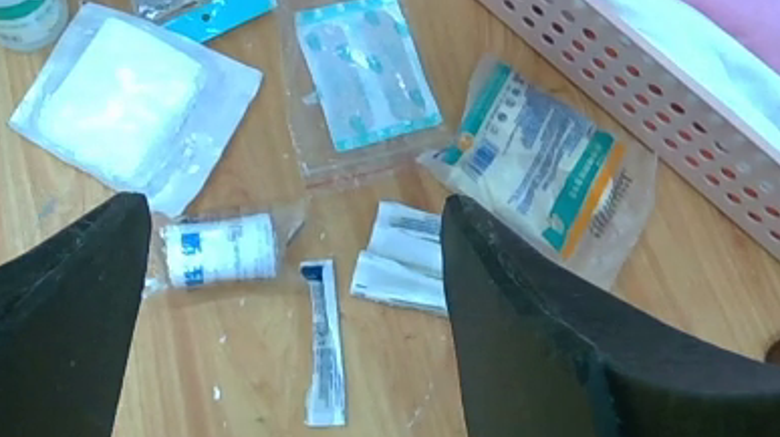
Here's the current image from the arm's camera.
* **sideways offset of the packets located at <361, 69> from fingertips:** right: 27 millimeters
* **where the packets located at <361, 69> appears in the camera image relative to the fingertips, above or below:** above
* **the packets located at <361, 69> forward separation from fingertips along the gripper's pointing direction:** 232 millimeters
